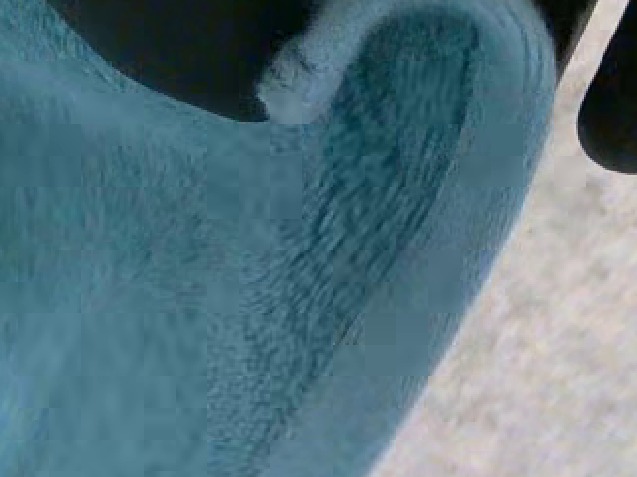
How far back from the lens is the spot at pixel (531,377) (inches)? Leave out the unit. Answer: 25.4
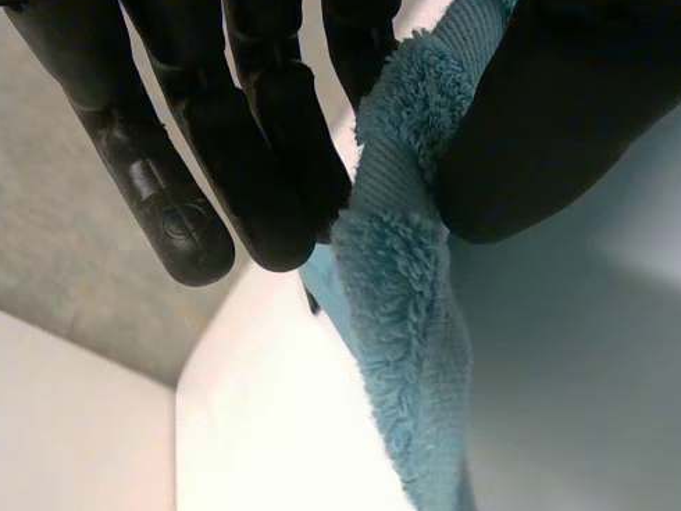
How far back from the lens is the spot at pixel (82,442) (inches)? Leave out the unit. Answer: 18.3
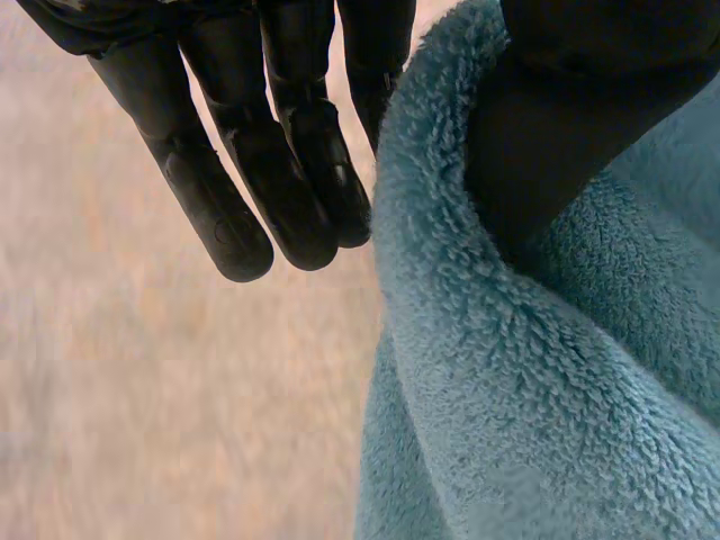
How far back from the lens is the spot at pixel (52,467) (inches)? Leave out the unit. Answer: 21.9
